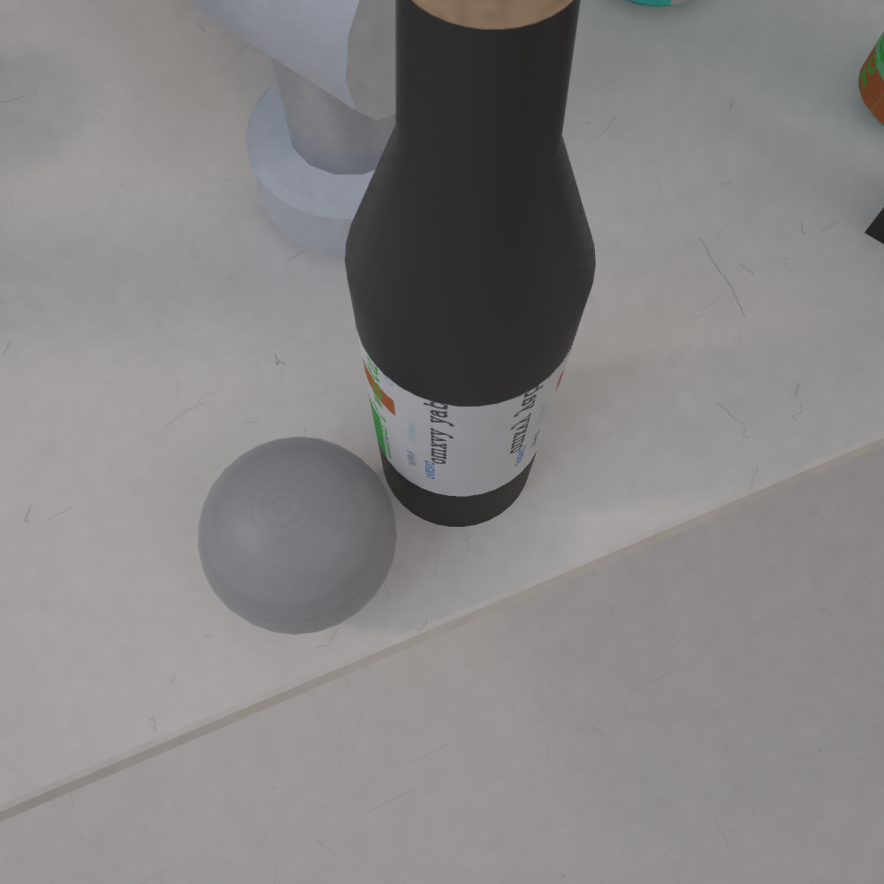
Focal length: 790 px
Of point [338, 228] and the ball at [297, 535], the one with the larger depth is point [338, 228].
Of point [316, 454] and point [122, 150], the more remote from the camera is point [122, 150].
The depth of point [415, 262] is 16.1 cm.
